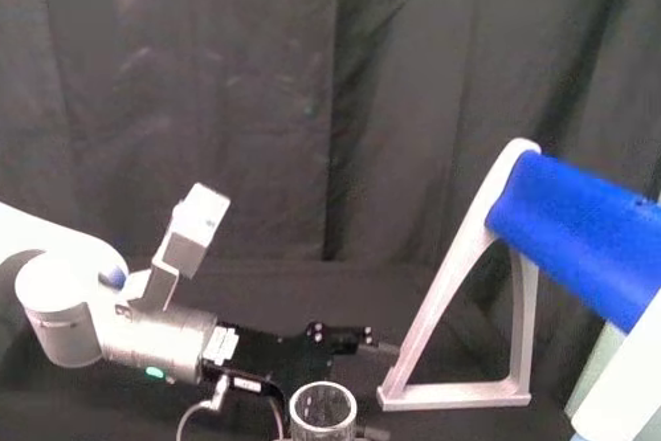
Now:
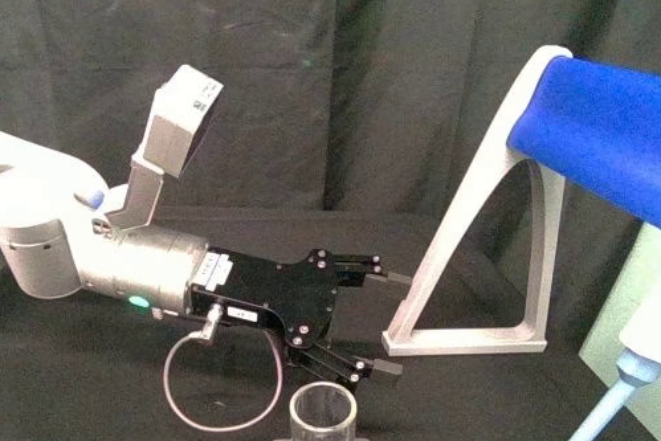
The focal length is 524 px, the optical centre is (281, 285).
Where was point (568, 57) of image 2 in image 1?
[537, 152]
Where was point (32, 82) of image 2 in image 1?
[53, 147]
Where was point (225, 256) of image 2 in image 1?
[232, 330]
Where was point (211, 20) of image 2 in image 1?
[218, 92]
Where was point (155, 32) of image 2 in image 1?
[167, 102]
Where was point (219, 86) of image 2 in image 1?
[226, 201]
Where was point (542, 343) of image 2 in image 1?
[526, 397]
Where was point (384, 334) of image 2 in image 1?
[379, 390]
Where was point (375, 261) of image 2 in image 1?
[367, 332]
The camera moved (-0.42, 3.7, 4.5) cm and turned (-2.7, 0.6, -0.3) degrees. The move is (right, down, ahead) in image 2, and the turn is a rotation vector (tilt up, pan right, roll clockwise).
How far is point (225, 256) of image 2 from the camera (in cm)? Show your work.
Same point in image 1: (232, 330)
Lens distortion: small
Without the rotation = (232, 330) rotated by (2.7, -0.6, 0.3) degrees = (226, 305)
Disparity in y = 305 - 256 = 49 px
Pixels from centre = 305 - 285 = 20 px
Depth = (focal length * move down - pixels from centre * move ahead) / disparity = (524 * 3.7 - 20 * 4.5) / 49 = (1938.8 - 90) / 49 = 1848.8 / 49 = 37.7 cm
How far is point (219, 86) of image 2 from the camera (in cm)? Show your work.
Same point in image 1: (226, 201)
Lens distortion: small
Without the rotation = (226, 201) rotated by (2.7, -0.6, 0.3) degrees = (220, 175)
Disparity in y = 175 - 86 = 89 px
Pixels from centre = 175 - 285 = -110 px
Depth = (focal length * move down - pixels from centre * move ahead) / disparity = (524 * 3.7 - (-110) * 4.5) / 89 = (1938.8 - (-495)) / 89 = 2433.8 / 89 = 27.3 cm
